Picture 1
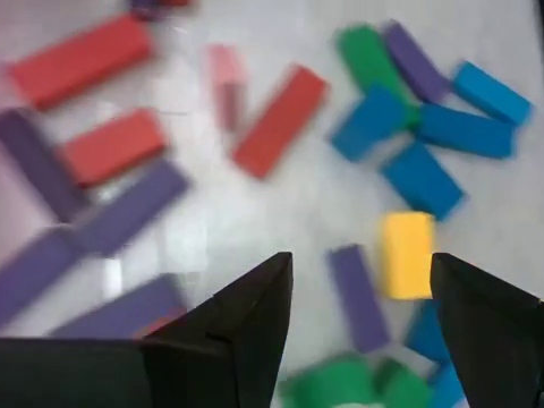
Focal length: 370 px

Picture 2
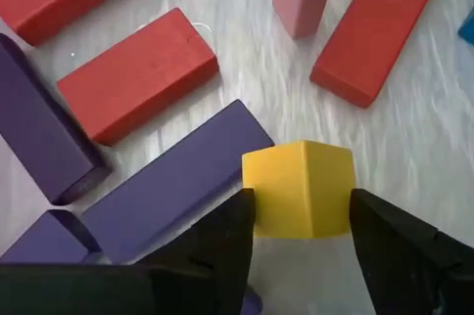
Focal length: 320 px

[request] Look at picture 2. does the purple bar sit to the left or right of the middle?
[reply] Left
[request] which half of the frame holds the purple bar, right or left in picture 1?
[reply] Left
